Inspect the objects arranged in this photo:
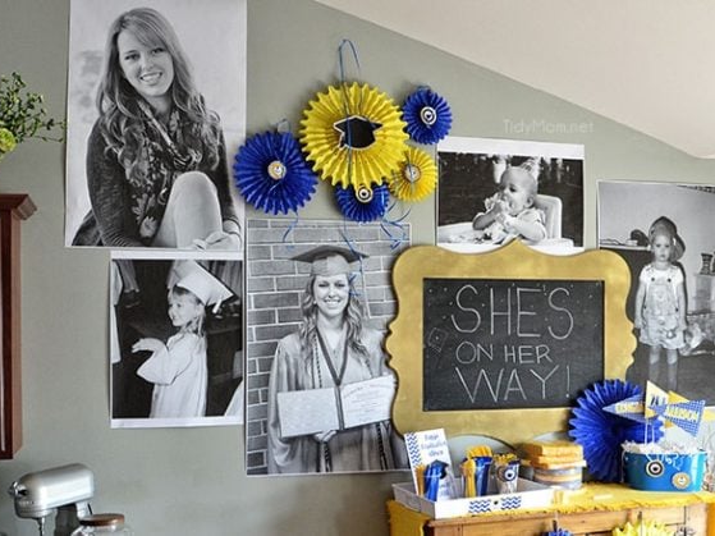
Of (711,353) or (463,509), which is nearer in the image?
(463,509)

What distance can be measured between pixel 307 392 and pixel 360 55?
1.26 m

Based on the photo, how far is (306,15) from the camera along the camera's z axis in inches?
149

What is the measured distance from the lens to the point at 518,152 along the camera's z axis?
4028 mm

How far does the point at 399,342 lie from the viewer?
3840 mm

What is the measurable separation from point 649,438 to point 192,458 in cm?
175

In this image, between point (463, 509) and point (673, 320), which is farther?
point (673, 320)

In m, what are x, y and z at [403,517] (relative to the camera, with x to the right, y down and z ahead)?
(0.16, 0.88, 3.64)

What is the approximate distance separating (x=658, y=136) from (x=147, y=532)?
249 cm

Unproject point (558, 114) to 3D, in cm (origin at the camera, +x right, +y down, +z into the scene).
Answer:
(79, -60, 409)

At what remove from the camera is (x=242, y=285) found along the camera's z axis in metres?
3.68

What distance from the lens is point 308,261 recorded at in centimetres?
378

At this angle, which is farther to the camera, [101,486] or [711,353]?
[711,353]

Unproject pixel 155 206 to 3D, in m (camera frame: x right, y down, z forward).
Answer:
(-0.71, -0.21, 3.62)

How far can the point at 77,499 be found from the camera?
326cm

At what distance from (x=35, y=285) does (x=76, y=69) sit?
2.47 feet

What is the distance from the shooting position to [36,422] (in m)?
3.47

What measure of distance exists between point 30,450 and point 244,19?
167 cm

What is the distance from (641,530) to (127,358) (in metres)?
1.91

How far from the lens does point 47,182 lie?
3.52m

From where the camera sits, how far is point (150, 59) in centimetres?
363
